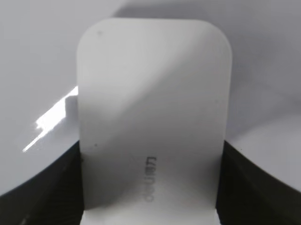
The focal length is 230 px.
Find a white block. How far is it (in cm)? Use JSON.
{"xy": [152, 118], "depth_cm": 9.5}
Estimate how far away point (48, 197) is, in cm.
6.9
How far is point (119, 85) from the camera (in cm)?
9.3
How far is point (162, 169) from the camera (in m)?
0.099
